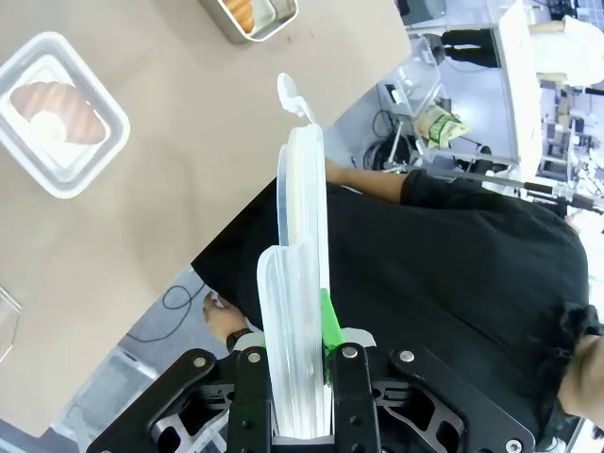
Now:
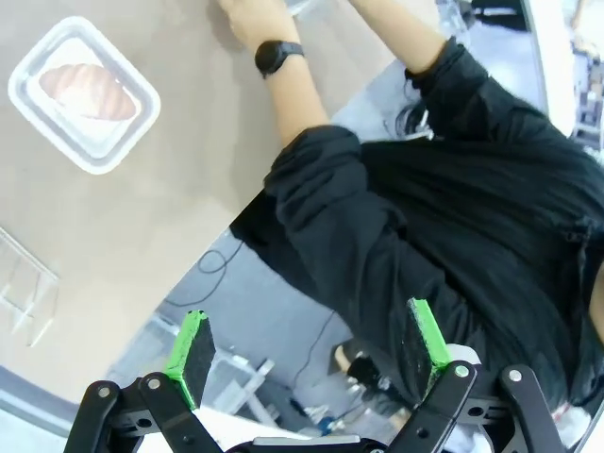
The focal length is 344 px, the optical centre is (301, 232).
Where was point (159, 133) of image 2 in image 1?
[127, 160]
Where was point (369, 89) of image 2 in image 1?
[338, 125]
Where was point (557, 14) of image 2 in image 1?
[527, 49]
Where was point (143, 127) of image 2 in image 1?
[112, 153]
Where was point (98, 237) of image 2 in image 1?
[62, 265]
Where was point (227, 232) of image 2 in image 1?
[191, 268]
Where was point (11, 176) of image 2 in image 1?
out of view
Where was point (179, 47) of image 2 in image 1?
[153, 72]
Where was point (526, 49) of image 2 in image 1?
[495, 84]
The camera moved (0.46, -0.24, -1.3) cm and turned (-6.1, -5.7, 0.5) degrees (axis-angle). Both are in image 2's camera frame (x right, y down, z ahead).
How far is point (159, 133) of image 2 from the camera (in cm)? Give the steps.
Match in image 1: (127, 160)
Lens distortion: too large to triangulate
Depth: about 45.2 cm
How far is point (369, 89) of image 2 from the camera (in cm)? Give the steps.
Match in image 1: (338, 125)
Lens distortion: too large to triangulate
Depth: about 173.6 cm
